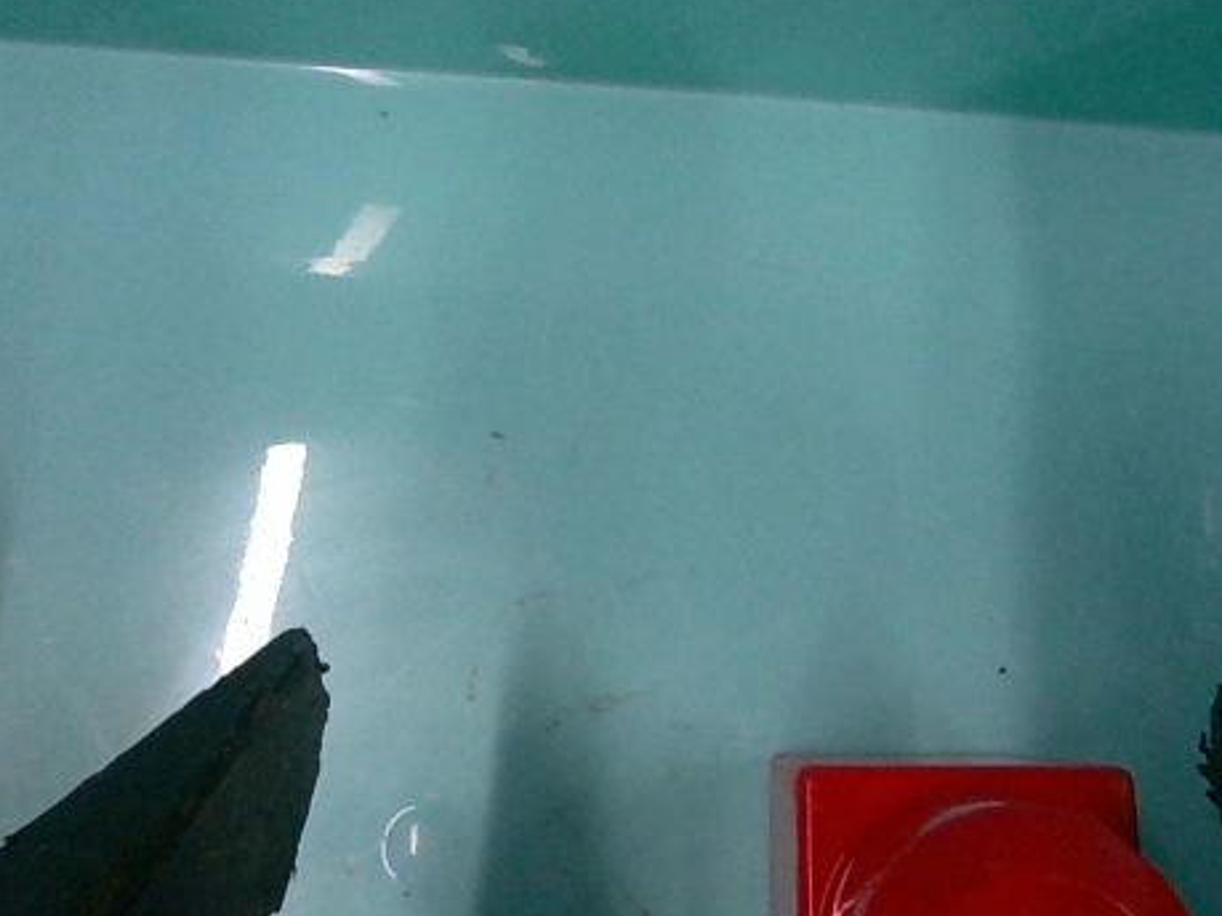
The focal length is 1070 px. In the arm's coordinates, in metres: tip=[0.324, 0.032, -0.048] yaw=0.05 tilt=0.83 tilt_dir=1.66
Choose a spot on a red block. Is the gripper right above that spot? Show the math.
Red block: pixel (986, 906)
Spot straight below the gripper: (754, 694)
Offset right in the picture ≈ 0.016 m
Offset up in the picture ≈ -0.019 m
Picture right, in the arm's axes = (cos(yaw), sin(yaw)) = (cos(0.05), sin(0.05)) = (0.999, 0.050)
Picture up, in the arm's axes = (-sin(yaw), cos(yaw)) = (-0.050, 0.999)
Move = offset right × picture right + offset up × picture up = 0.016 × (0.999, 0.050) + (-0.019) × (-0.050, 0.999) = (0.017, -0.018) m
Goal = tip + move = (0.324, 0.032) + (0.017, -0.018) = (0.341, 0.014) m
Length of the move = √(0.017² + (-0.018)²) = 0.025 m
Lined up (within 0.02 m)? 0.025 ≥ 0.02, so no
